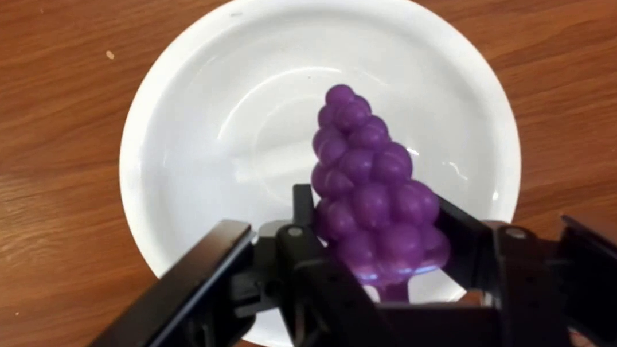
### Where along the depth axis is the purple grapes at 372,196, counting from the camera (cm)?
Estimated at 14.3 centimeters.

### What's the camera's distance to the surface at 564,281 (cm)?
Close to 11.6 centimeters.

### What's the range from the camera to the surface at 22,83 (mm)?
Looks like 272 millimeters.

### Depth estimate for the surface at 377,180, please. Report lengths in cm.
About 14.9 centimeters.

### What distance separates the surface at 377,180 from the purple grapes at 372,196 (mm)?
Best guess: 9 millimeters.

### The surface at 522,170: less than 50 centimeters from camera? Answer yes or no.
Yes.

